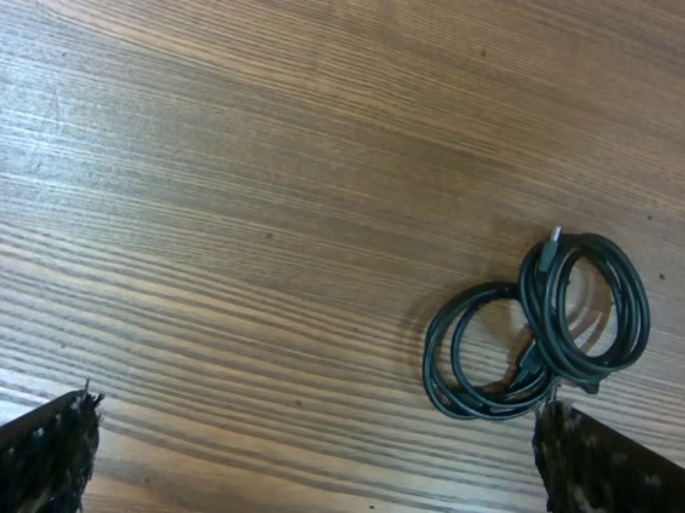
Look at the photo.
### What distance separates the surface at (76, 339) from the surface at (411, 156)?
23.8 centimetres

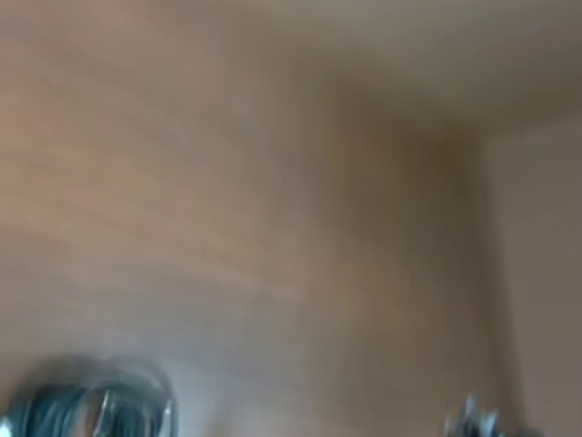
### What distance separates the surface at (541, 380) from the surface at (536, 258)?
19.4 centimetres

